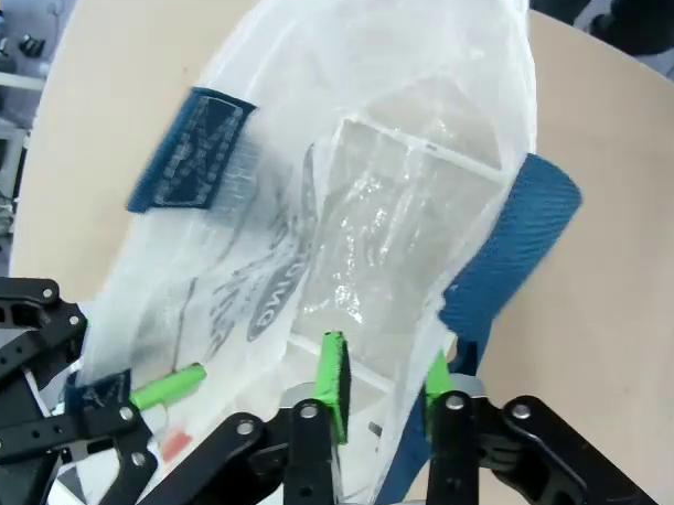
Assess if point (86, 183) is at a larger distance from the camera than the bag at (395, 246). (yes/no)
yes

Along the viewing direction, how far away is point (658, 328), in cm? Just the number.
29.8

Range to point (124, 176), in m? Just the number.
0.451

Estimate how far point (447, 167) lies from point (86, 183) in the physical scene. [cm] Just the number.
46.3

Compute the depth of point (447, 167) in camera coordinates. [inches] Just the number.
13.4

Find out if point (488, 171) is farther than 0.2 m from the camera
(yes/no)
yes

